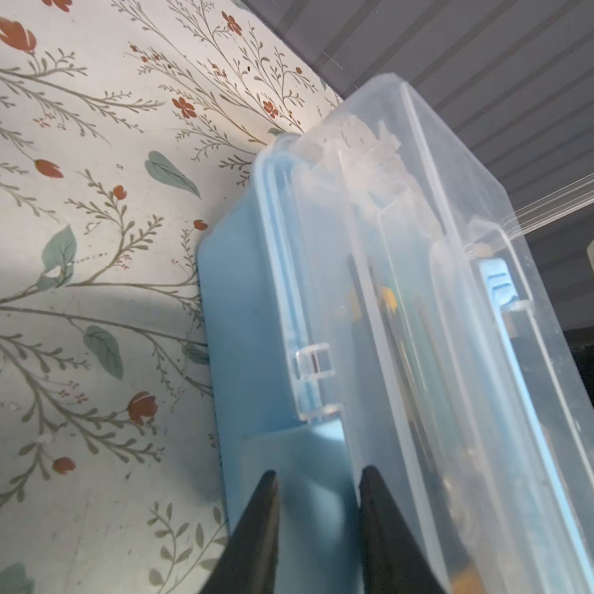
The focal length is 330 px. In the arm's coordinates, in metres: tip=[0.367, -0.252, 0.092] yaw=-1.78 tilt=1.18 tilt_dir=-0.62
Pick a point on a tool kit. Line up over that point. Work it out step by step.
Tool kit: at (243, 319)
Going straight down, the gripper lands at: (316, 490)
Error right in the picture ≈ -0.007 m
Error up in the picture ≈ 0.063 m
Picture right, in the arm's axes = (cos(yaw), sin(yaw)) = (cos(-1.78), sin(-1.78)) = (-0.208, -0.978)
Picture up, in the arm's axes = (-sin(yaw), cos(yaw)) = (0.978, -0.208)
Move = error right × picture right + error up × picture up = -0.007 × (-0.208, -0.978) + 0.063 × (0.978, -0.208) = (0.063, -0.006) m
New position = tip + move = (0.367, -0.252) + (0.063, -0.006) = (0.430, -0.258) m
Distance to move = √(0.063² + (-0.006)²) = 0.063 m
Lined up before the move (within 0.02 m)? 0.063 ≥ 0.02, so no
